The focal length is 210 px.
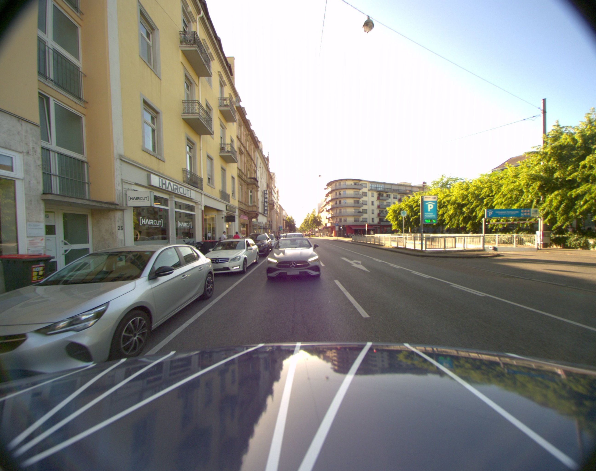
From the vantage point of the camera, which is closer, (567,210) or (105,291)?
(105,291)

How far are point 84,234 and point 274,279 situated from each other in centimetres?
694

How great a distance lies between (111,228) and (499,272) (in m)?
15.1

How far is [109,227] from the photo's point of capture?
761 centimetres

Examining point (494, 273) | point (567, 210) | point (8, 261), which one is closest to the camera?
point (8, 261)

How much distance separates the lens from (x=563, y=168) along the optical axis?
14.1 meters

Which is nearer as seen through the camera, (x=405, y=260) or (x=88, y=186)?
(x=88, y=186)

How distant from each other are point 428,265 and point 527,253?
391 inches

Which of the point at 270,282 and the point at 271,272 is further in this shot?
the point at 270,282

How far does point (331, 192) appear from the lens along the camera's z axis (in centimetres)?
7210

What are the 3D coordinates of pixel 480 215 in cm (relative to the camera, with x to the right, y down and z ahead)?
(1888, -231, 2175)

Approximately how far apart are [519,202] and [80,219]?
91.4 ft

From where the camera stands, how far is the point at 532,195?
15.3m

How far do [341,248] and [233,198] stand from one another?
12201mm

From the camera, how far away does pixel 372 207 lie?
6940cm

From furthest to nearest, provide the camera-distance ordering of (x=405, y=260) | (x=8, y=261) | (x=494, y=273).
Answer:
(x=405, y=260), (x=494, y=273), (x=8, y=261)

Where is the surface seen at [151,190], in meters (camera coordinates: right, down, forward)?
(-6.81, -2.17, 9.63)

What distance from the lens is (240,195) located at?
24519 millimetres

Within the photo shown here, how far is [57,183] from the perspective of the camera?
21.7 ft

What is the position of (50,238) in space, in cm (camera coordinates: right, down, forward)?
(-757, 3, 635)

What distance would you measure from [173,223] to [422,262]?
535 inches

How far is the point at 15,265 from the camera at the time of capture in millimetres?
4520

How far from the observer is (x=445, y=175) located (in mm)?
45928
